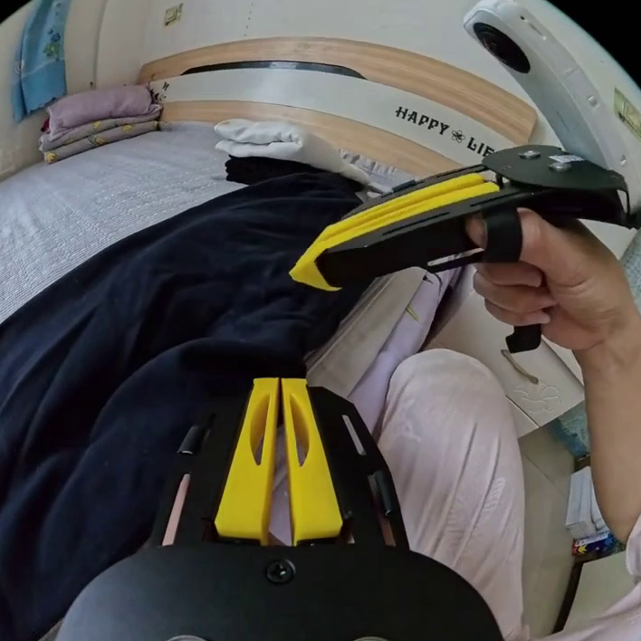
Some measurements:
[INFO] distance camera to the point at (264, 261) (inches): 11.3
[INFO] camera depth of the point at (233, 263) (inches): 10.7
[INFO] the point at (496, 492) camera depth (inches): 6.6
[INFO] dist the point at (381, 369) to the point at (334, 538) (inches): 10.4
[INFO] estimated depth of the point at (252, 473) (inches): 2.6
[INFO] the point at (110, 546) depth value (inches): 2.8
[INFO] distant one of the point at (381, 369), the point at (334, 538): point at (381, 369)
